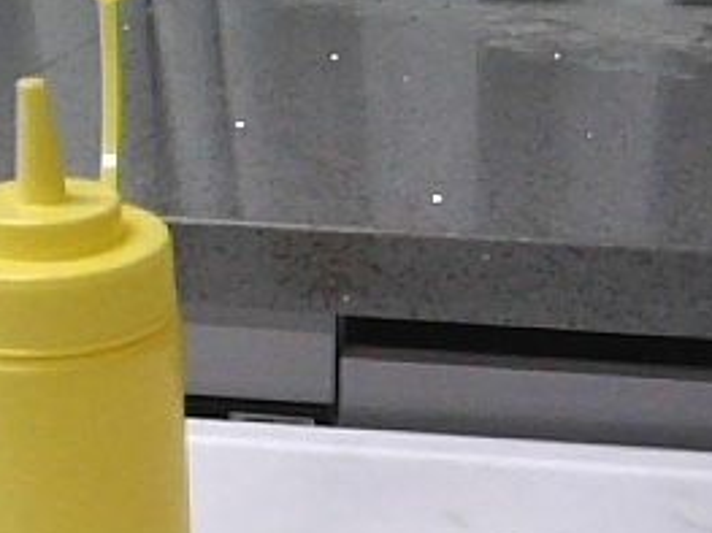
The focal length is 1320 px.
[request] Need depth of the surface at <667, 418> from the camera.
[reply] 55.7 cm from the camera.
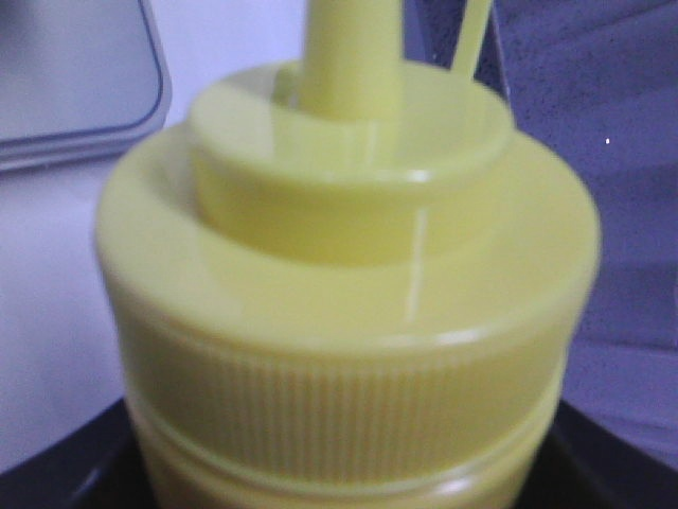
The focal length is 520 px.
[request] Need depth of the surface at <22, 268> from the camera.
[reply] 19.1 cm from the camera.
